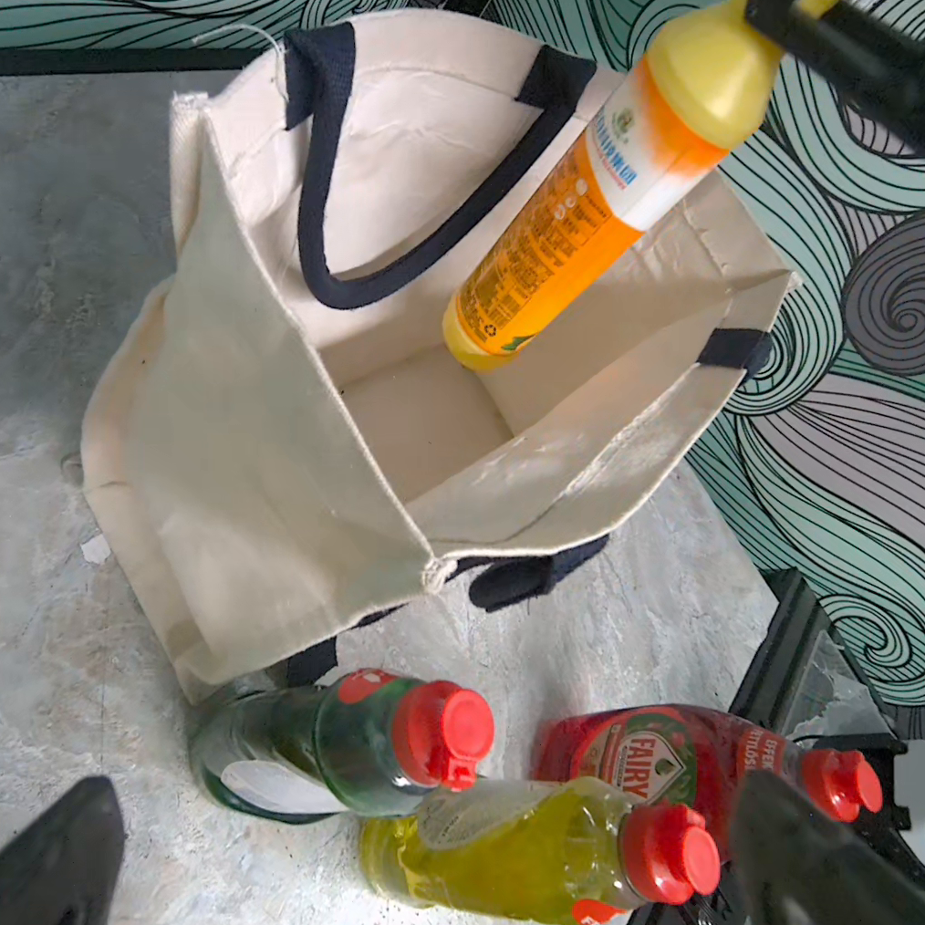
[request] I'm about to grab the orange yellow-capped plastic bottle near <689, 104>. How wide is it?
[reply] For the orange yellow-capped plastic bottle near <689, 104>, the width is 4.9 centimeters.
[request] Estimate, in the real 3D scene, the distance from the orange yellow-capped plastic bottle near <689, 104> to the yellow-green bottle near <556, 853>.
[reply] The segment joining the orange yellow-capped plastic bottle near <689, 104> and the yellow-green bottle near <556, 853> has a length of 28.8 centimeters.
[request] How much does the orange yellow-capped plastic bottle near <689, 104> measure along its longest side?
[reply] Lengthwise, the orange yellow-capped plastic bottle near <689, 104> comes in at around 21.0 centimeters.
